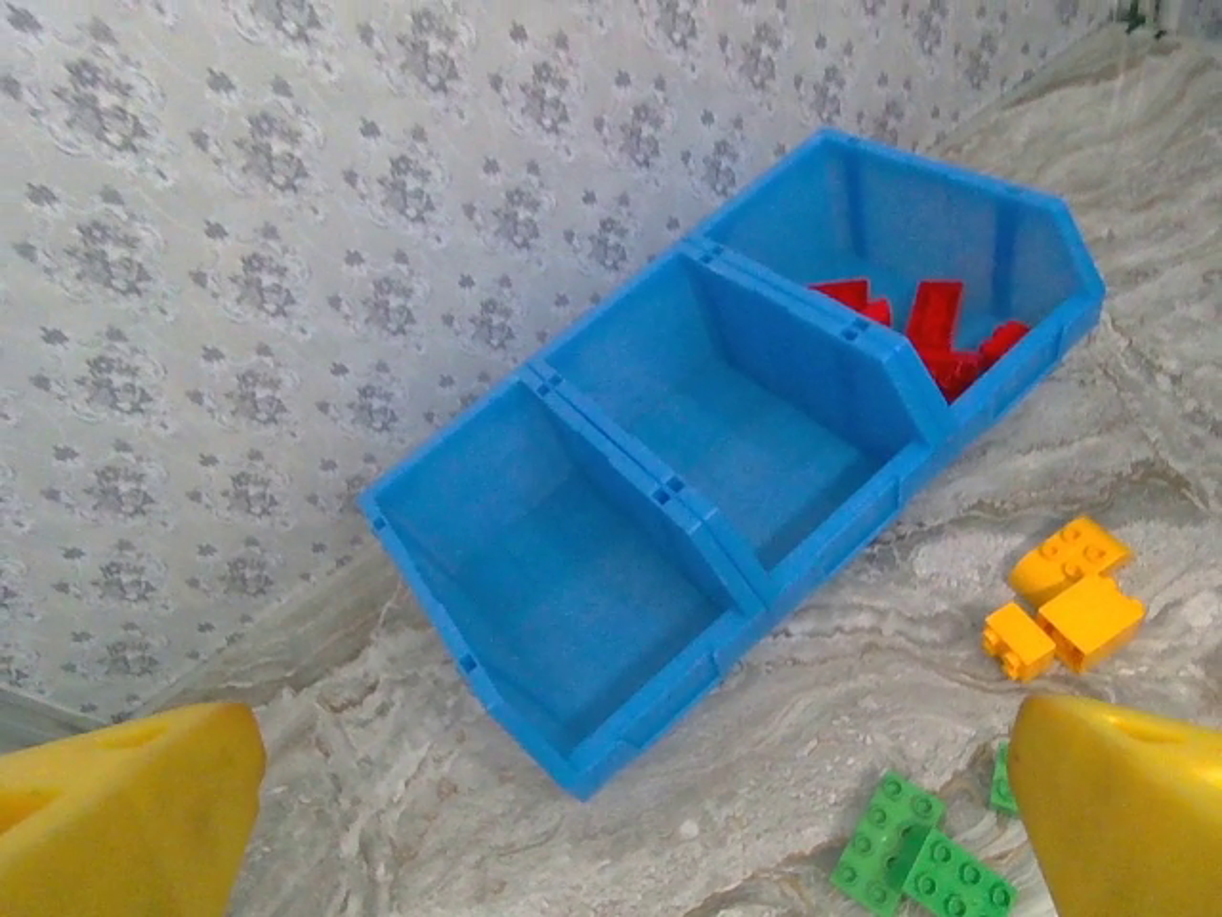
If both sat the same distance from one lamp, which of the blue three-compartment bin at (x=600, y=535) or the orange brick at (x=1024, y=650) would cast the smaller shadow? the orange brick
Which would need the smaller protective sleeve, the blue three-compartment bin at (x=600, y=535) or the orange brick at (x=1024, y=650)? the orange brick
